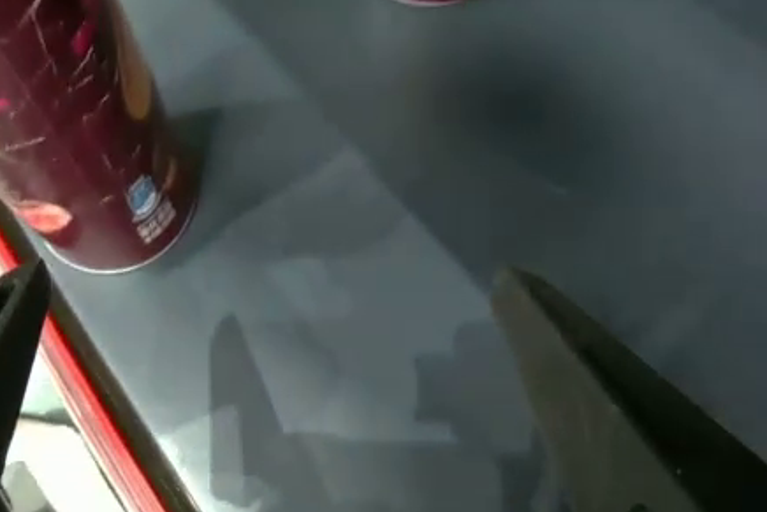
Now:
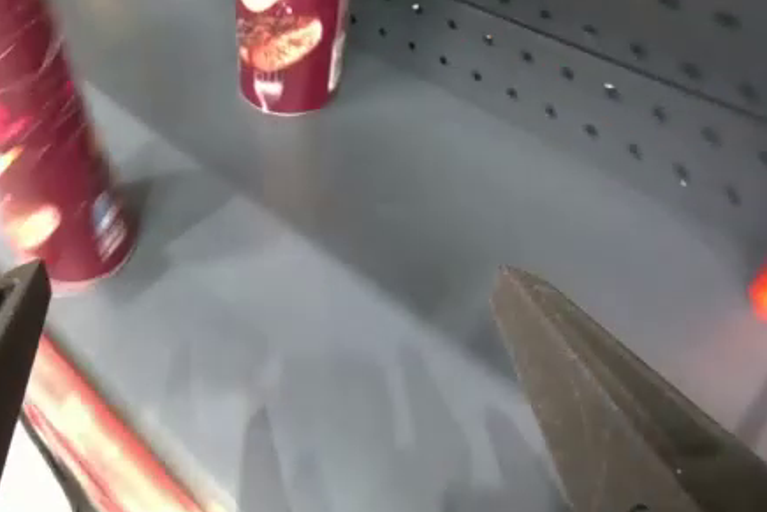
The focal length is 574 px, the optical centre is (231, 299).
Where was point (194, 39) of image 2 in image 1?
out of view
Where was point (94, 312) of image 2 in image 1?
[126, 297]
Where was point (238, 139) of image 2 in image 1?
[351, 51]
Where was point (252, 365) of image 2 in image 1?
[322, 414]
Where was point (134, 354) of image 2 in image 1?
[171, 369]
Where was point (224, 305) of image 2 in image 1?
[297, 316]
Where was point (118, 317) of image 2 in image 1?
[156, 310]
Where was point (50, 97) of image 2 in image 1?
[60, 52]
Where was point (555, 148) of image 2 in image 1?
out of view
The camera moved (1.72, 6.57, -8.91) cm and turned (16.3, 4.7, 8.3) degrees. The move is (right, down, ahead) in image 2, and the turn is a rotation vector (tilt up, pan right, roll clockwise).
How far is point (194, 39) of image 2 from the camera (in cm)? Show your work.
Same point in image 1: out of view, so can't triangulate
Depth ≈ 46.1 cm
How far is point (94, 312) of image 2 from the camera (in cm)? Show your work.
Same point in image 1: (126, 297)
Lens distortion: small
With the camera's turn undone = (126, 297) rotated by (-16.3, -4.7, -8.3) degrees = (84, 486)
Shift in y = 486 - 312 = 174 px
Pixels from centre = 486 - 299 = 187 px
Depth = (focal length × move down - pixels from centre × move ahead) / shift = (574 × 6.57 - 187 × (-8.91)) / 174 = (3771.18 - (-1666.17)) / 174 = 5437.35 / 174 = 31.2 cm
